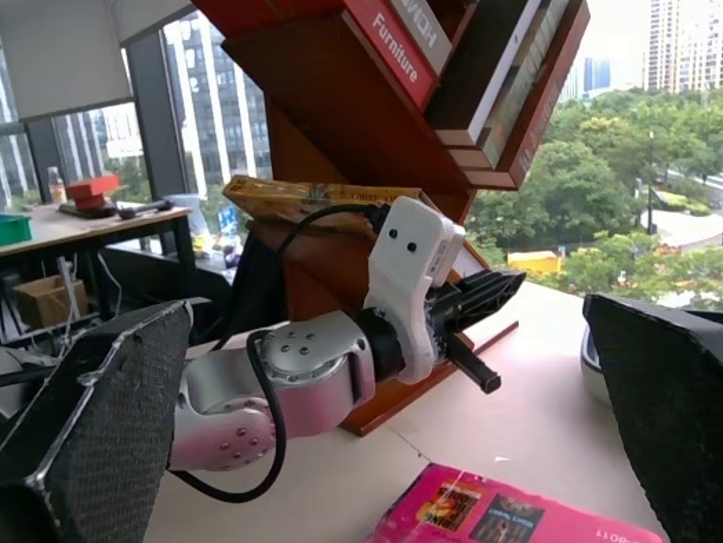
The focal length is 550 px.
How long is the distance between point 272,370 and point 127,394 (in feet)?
0.757

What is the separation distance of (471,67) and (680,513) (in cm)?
43.4

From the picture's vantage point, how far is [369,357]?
31.5cm

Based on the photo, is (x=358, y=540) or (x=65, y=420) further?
(x=358, y=540)

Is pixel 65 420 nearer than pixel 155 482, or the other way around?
pixel 65 420

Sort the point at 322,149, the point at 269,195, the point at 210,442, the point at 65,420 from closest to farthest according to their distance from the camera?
the point at 65,420
the point at 210,442
the point at 269,195
the point at 322,149

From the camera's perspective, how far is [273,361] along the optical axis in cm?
30.5

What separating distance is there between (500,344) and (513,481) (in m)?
0.228

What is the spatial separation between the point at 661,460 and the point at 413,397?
428 mm

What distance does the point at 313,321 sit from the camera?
0.333 meters

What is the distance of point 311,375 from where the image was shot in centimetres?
29.8

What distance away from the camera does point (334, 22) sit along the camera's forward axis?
373 mm

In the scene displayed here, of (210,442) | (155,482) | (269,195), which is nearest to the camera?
(155,482)

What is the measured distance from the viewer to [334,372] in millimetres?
300

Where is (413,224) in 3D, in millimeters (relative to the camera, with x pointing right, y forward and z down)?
(29, 308, -27)

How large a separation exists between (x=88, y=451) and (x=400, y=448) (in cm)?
39.1

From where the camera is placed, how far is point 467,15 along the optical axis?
45.7 centimetres

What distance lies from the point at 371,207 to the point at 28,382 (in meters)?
0.222

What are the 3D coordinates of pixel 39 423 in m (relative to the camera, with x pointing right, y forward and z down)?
(-0.037, 0.061, 0.017)

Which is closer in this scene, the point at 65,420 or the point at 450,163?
the point at 65,420

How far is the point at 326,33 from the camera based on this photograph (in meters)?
0.389

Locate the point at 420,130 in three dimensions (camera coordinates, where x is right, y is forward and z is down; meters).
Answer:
(0.048, 0.449, -0.116)

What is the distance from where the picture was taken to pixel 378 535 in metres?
0.316
